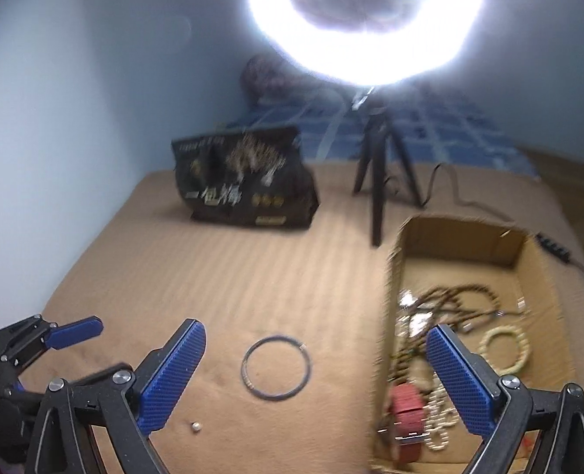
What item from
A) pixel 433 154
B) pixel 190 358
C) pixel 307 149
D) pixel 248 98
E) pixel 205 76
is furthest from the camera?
pixel 248 98

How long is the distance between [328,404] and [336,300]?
120 millimetres

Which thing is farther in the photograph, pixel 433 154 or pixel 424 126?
pixel 424 126

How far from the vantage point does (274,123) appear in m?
0.868

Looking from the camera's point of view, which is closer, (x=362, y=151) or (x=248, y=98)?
(x=362, y=151)

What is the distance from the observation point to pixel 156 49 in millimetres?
575

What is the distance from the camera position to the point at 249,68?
95.2cm

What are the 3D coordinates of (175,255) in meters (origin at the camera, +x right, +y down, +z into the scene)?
(-0.189, 0.029, 0.408)

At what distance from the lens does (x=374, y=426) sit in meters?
0.149

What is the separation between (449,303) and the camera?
0.244 metres

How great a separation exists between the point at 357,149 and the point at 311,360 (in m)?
0.513

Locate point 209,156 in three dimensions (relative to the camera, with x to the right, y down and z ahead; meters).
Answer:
(-0.130, -0.126, 0.394)

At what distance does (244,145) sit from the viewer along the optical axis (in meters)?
0.360

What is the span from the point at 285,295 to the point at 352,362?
0.378 ft

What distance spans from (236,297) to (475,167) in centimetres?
52.2

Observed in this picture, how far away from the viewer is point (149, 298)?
0.347 metres

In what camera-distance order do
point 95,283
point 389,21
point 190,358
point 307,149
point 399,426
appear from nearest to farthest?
point 190,358
point 399,426
point 389,21
point 95,283
point 307,149

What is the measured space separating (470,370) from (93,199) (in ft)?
2.324

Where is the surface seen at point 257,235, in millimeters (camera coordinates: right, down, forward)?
(-53, -3, 408)

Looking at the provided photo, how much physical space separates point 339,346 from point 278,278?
12.1 centimetres

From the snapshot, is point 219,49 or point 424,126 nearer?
point 424,126

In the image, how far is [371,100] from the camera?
0.287m

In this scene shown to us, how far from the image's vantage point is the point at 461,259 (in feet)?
0.934
